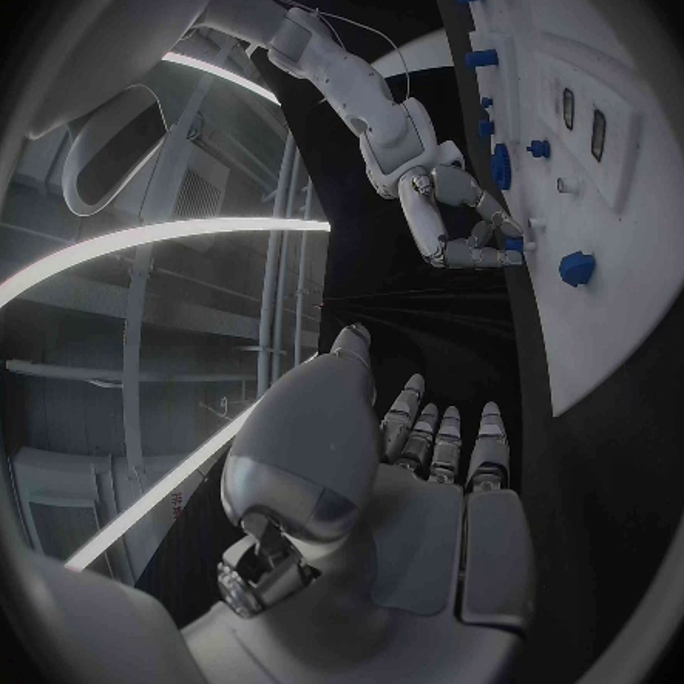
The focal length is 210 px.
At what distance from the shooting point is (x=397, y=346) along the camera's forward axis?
97.5 cm

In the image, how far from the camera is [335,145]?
114.9cm

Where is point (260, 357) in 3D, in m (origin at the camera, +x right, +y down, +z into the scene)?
(-0.864, 0.128, 2.107)

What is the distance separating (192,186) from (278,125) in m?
1.23

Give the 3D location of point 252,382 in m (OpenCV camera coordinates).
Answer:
(-1.036, 0.367, 2.273)

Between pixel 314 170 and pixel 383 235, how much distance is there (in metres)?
0.64

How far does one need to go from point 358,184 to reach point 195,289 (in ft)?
5.81

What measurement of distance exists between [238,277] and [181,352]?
918mm

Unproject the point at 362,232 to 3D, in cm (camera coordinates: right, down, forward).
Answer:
(14.1, -64.0, 143.3)

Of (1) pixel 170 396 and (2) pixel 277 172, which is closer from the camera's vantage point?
(1) pixel 170 396

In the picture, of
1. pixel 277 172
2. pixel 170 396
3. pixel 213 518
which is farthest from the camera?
pixel 277 172

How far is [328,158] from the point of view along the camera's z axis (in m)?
1.23

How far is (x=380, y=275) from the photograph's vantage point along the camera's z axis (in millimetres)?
1250

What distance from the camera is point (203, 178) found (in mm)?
1833

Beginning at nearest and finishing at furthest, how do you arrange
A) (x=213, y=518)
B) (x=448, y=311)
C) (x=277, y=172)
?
(x=213, y=518), (x=448, y=311), (x=277, y=172)

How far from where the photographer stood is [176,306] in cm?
157.4

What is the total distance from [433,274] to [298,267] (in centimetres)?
205.3

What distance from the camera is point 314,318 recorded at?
2.79 metres

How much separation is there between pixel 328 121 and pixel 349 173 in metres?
0.33

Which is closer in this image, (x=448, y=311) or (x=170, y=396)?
(x=448, y=311)

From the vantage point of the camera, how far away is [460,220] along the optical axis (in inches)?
38.46

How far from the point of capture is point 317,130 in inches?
43.38
